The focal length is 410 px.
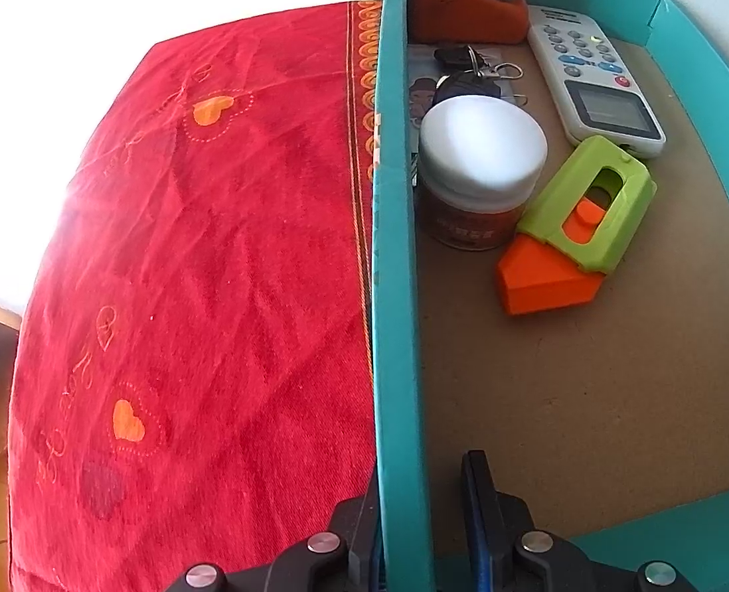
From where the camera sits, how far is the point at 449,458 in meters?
0.12

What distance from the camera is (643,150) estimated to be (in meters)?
0.15

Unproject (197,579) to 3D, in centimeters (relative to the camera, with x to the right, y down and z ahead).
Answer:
(-3.6, 5.4, 6.2)

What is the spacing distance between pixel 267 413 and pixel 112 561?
3.96 inches

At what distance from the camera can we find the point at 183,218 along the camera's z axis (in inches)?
6.82

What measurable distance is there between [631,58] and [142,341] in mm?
324

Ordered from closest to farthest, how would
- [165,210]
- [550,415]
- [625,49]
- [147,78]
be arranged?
1. [550,415]
2. [165,210]
3. [625,49]
4. [147,78]

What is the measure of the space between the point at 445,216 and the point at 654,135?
0.12 metres

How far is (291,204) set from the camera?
0.17 metres

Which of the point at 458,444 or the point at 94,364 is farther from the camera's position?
the point at 94,364

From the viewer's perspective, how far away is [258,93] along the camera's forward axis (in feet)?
0.66

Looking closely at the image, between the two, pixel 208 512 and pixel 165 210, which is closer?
pixel 208 512

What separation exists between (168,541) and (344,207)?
148 mm

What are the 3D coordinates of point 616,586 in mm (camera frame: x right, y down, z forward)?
(48, 56, 53)

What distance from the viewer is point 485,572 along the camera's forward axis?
6.5 centimetres

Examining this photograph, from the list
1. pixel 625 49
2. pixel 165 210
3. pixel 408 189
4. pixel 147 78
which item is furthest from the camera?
pixel 147 78

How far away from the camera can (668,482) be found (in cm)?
10.7

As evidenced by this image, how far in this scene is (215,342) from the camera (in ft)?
0.49

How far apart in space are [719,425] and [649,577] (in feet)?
0.36

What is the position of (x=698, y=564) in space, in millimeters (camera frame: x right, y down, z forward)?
(99, 79, 71)

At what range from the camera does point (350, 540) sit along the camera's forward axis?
7.5 cm

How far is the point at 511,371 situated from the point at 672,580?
3.52 inches

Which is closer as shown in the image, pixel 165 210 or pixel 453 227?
pixel 453 227
